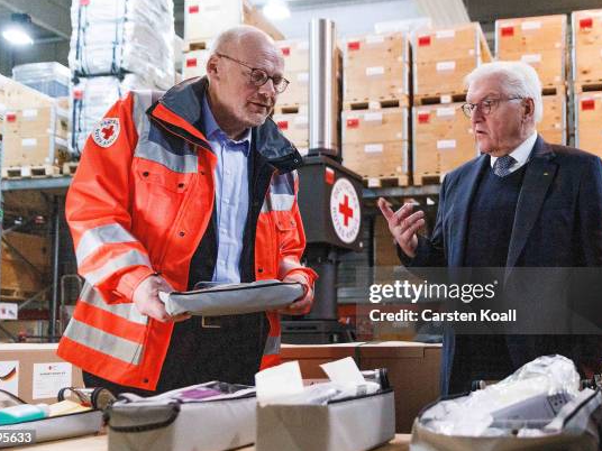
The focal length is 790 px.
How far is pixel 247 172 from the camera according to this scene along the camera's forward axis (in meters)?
1.81

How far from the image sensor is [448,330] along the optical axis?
6.64 feet

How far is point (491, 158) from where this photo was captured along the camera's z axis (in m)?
2.15

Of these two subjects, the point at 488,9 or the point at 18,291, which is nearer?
the point at 18,291

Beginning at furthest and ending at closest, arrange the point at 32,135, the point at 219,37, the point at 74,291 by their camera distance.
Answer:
the point at 74,291, the point at 32,135, the point at 219,37

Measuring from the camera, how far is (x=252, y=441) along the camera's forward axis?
1.03 metres

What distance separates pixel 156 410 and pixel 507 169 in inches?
56.4

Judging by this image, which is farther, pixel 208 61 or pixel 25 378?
pixel 25 378

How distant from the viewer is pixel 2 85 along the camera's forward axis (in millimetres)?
7552

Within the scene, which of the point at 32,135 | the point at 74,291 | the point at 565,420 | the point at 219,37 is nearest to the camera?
the point at 565,420

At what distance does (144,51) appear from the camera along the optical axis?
6721mm

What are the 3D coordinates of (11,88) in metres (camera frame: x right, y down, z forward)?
(-2.84, -1.35, 7.69)

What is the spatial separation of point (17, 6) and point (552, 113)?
9.22 m

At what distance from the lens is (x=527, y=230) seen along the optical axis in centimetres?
195

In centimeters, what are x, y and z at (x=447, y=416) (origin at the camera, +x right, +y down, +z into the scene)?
(16, 21, 86)

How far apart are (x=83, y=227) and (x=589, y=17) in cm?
545

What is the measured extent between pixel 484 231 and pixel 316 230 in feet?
6.71

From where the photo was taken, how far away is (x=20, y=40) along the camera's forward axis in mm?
11664

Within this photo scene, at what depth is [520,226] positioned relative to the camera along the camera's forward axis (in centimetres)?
195

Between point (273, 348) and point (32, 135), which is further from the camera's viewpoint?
point (32, 135)

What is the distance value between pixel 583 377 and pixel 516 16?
10.6 meters

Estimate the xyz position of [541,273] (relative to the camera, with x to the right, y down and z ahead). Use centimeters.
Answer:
(59, 12, 195)

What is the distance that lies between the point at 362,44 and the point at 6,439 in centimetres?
567
